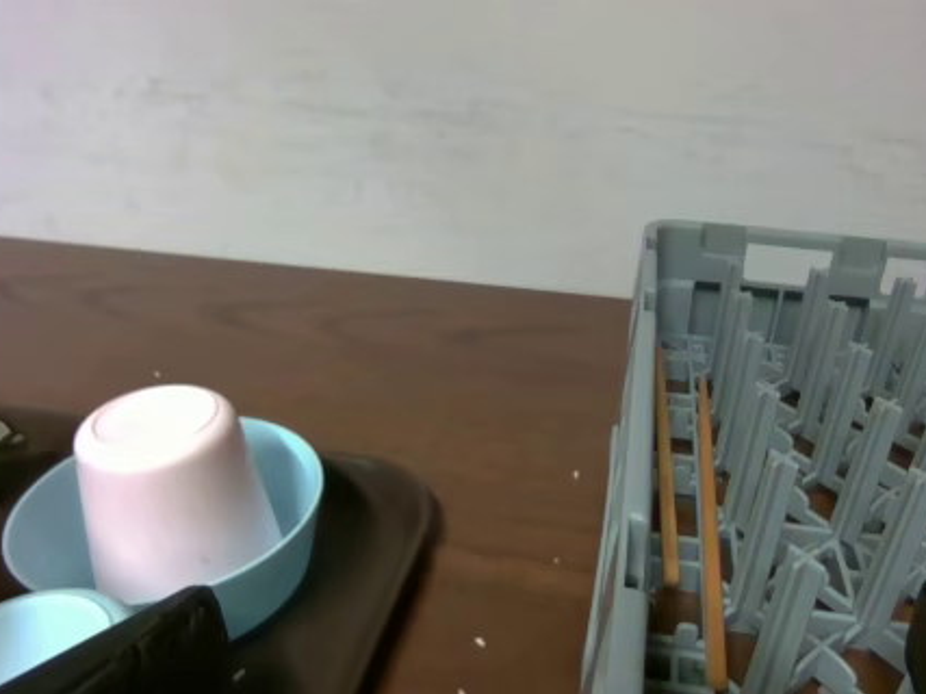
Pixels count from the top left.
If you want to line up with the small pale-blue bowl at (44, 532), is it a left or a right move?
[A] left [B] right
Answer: A
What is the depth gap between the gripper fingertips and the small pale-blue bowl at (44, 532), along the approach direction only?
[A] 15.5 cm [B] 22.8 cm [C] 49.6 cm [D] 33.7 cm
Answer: A
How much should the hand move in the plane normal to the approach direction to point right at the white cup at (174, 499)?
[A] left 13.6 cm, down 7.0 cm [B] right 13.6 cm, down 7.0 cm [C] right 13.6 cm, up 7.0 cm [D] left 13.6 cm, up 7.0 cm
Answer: A
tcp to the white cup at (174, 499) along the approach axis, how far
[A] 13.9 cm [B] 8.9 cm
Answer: A
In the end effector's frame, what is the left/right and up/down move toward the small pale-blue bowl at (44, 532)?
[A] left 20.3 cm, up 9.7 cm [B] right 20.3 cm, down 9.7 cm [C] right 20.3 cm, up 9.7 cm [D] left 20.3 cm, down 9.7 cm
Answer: D
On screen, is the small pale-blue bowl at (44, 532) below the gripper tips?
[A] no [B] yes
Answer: A
